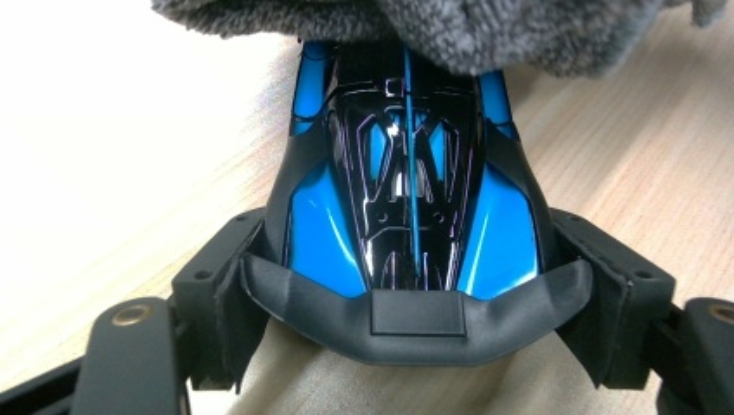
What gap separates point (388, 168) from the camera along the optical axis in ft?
0.260

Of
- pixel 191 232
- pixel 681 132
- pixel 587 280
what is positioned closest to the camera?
pixel 587 280

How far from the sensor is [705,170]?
4.92 inches

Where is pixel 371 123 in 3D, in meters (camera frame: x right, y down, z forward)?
(0.001, -0.018, 0.083)

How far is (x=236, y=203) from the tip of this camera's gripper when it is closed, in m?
0.052

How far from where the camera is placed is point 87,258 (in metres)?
0.108

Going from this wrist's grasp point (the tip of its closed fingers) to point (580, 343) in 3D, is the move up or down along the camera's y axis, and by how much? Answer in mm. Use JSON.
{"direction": "down", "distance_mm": 20}

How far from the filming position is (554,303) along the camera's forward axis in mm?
64

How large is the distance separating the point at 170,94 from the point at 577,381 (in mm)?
161

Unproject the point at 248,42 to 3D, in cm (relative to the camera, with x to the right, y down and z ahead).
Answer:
(-4.9, -7.0, 15.8)

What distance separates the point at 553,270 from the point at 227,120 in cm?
11.6

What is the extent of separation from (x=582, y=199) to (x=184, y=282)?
116mm

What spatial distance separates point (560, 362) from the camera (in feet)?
0.310

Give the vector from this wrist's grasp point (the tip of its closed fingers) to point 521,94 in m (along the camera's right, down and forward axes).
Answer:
(0.049, -0.050, 0.030)

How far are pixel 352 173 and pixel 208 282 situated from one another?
0.035m

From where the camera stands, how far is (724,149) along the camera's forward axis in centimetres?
12.9

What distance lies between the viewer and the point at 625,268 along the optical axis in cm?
6.3

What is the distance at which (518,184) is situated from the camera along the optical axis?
0.259 ft

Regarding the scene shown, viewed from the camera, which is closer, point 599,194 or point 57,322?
point 57,322

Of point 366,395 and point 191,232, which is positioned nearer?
point 366,395

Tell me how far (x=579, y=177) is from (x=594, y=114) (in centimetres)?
3.1

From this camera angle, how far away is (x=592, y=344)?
0.225 ft

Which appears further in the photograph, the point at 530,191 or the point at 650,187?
the point at 650,187

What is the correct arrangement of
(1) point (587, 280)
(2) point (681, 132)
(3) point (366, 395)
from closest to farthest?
(1) point (587, 280)
(3) point (366, 395)
(2) point (681, 132)

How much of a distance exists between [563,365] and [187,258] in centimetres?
10.6

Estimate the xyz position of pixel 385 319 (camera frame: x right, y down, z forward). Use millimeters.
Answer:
(3, 18, 61)

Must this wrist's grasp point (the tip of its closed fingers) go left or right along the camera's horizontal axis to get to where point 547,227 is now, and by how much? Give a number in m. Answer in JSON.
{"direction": "right", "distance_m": 0.027}
